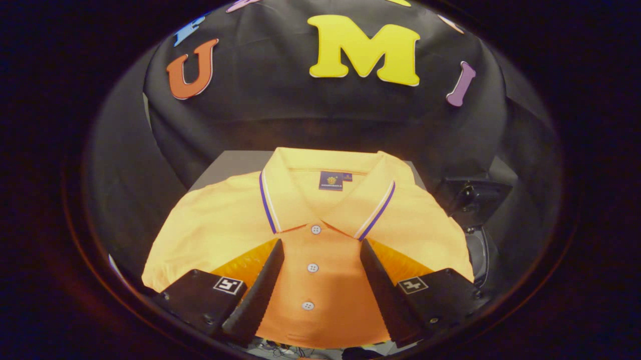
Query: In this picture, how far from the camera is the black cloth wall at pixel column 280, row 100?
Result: approx. 48.0cm
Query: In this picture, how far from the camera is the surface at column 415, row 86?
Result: approx. 40.4cm
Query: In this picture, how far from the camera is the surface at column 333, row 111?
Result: approx. 51.7cm
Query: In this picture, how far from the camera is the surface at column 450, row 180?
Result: approx. 70.2cm
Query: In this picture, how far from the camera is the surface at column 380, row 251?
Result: approx. 11.6cm
